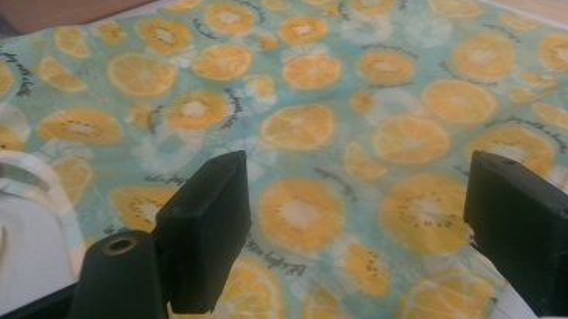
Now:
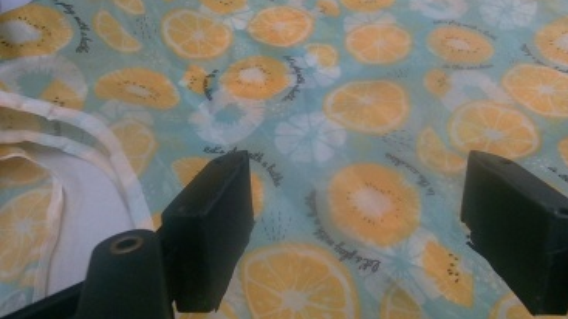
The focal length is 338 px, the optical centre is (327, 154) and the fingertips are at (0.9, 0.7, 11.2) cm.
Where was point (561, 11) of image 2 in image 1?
[471, 30]
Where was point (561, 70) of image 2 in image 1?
[473, 82]
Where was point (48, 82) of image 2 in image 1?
out of view
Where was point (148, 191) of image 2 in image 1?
[83, 218]
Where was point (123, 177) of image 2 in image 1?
[59, 208]
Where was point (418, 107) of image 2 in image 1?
[344, 124]
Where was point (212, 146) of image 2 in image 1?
[153, 175]
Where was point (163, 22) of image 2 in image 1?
[108, 64]
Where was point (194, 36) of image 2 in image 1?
[139, 76]
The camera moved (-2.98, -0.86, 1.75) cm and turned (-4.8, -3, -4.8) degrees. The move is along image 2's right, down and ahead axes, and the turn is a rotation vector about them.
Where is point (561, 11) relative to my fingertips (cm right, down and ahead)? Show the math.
Match in image 1: (471, 30)
Lens distortion: small
Corrected for the turn = (471, 30) rotated by (4.8, 3, 4.8) degrees = (510, 7)
Shift in x = 510 - 561 = -51 px
Pixels from centre = 510 - 327 = 183 px
Depth = (focal length * move right - pixels from centre * move ahead) / shift = (338 * (-2.98) - 183 * 1.75) / (-51) = (-1007.24 - 320.25) / (-51) = -1327.49 / (-51) = 26.0 cm
Right of the camera ≈ 18.2 cm
Down from the camera ≈ -11.2 cm
Offset = (right, down, depth) - fingertips = (18.2, -11.2, 26.0) - (0.9, 0.7, 11.2) = (17.3, -11.9, 14.8) cm
Between the fingers? no
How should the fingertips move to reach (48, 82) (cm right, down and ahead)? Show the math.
Match in image 1: out of view, so can't triangulate
Depth ≈ 19.8 cm
Right of the camera ≈ -16.5 cm
Down from the camera ≈ -4.2 cm
Offset = (right, down, depth) - fingertips = (-16.5, -4.2, 19.8) - (0.9, 0.7, 11.2) = (-17.4, -4.9, 8.6) cm
Between the fingers? no
